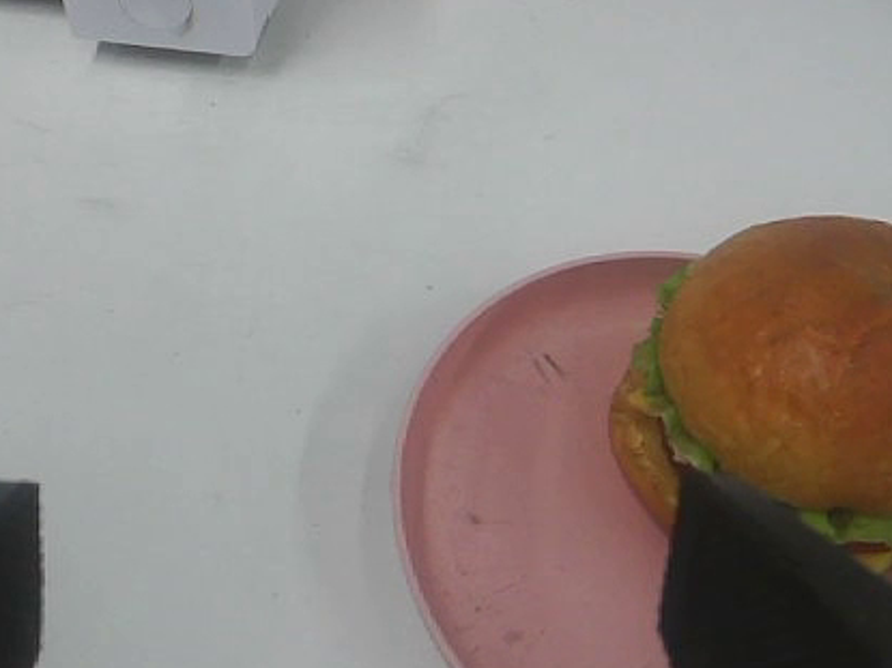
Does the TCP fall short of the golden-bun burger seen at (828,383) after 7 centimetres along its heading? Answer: yes
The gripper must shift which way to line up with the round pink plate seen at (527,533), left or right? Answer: right
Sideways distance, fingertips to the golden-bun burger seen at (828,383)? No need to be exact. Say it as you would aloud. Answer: thirteen centimetres right
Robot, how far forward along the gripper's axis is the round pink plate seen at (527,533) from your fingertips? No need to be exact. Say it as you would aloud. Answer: twenty-one centimetres
